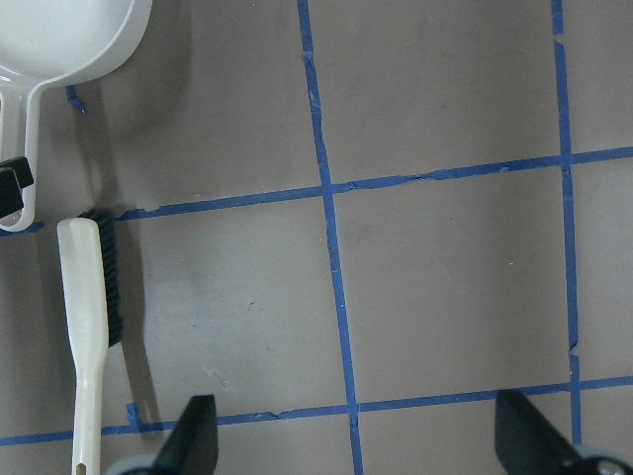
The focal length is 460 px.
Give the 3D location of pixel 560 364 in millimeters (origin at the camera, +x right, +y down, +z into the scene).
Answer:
(254, 134, 483)

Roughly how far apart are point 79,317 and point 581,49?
541mm

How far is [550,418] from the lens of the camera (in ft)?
1.616

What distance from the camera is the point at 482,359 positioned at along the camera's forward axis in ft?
1.595

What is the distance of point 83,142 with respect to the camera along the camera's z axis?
0.471 meters

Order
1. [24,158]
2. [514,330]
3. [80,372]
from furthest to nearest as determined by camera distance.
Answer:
[514,330]
[80,372]
[24,158]

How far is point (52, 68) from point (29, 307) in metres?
0.254

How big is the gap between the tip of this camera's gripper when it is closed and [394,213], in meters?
0.324

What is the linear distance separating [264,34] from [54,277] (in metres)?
0.337

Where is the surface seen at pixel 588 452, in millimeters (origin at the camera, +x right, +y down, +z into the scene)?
(294, 234, 496)

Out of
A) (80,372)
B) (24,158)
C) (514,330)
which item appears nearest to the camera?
(24,158)

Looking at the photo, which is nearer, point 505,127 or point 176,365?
point 505,127

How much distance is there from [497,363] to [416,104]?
0.282 meters

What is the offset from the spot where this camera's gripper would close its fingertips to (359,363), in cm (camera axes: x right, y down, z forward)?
(3.2, 7.7, 33.3)

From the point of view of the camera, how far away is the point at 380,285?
0.479 meters

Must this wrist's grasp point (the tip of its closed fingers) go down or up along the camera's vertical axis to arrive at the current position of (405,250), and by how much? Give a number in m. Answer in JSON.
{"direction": "up", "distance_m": 0.044}

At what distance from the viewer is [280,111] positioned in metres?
0.456

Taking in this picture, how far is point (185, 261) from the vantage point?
484 mm

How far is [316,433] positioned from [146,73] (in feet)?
1.372

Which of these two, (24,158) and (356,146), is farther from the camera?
(356,146)

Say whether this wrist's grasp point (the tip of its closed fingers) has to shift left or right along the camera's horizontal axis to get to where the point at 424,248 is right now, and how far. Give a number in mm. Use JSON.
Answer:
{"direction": "right", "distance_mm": 97}

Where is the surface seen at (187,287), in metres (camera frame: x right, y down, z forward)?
(-0.139, 0.053, 0.488)

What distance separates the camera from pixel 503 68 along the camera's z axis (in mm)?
441

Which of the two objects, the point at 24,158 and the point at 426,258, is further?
the point at 426,258

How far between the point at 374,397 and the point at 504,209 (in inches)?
9.46

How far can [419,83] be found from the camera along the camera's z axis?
1.464ft

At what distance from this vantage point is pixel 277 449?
513 mm
